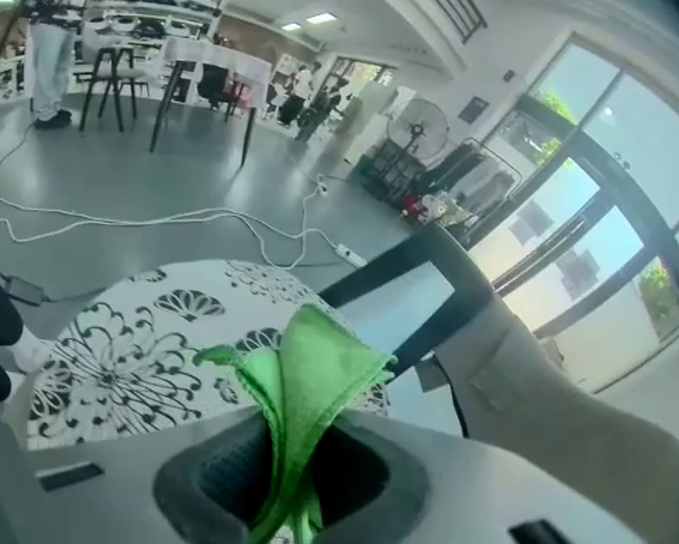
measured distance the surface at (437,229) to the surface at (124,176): 1.31 m.
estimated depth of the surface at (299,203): 1.48 m.
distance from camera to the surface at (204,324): 0.17 m.
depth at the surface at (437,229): 0.24 m.
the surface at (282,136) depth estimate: 2.66 m.
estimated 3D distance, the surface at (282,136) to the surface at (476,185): 2.53 m.
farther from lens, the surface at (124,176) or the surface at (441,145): The surface at (441,145).
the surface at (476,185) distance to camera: 2.39 m.
